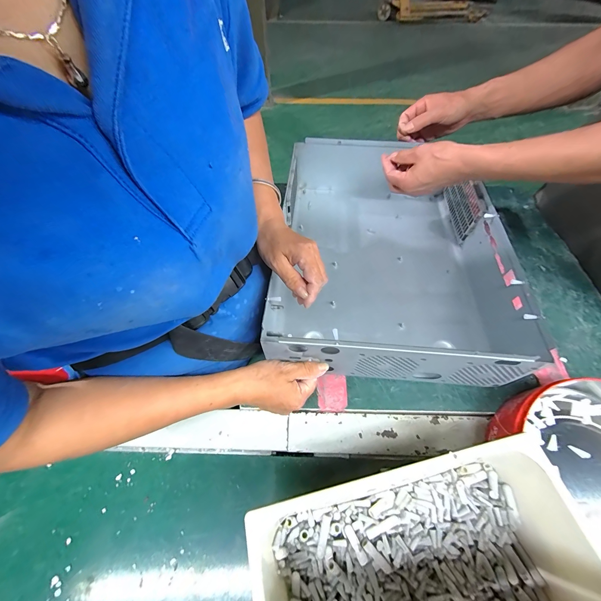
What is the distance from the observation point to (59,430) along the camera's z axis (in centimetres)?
22.6

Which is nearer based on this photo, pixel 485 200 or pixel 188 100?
pixel 188 100

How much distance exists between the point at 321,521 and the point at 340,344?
0.580ft

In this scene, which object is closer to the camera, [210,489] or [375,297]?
[210,489]

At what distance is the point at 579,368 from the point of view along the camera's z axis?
390 millimetres

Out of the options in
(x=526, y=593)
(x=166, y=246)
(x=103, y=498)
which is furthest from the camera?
(x=103, y=498)

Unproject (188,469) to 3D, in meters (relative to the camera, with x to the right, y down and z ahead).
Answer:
(-0.143, 0.215, 0.346)

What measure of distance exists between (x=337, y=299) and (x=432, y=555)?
32.4cm

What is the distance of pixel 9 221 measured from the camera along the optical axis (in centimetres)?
11.9

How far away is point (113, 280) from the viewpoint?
0.154 meters

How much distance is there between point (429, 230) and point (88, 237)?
54.5cm

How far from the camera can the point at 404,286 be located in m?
0.478

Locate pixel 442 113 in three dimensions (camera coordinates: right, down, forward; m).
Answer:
(0.259, -0.342, 0.493)

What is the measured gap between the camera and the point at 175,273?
18.8 centimetres

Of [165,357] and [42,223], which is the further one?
[165,357]

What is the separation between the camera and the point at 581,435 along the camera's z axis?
0.346 m

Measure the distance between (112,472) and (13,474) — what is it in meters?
0.121

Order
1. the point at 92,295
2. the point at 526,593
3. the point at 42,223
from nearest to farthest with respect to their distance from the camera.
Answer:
the point at 42,223 < the point at 92,295 < the point at 526,593

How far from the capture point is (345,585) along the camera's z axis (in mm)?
265

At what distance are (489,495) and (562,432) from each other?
0.157m

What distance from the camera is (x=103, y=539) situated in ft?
1.003

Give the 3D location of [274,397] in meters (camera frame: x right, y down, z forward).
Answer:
(-0.028, 0.107, 0.298)

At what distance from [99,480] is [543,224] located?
858 millimetres
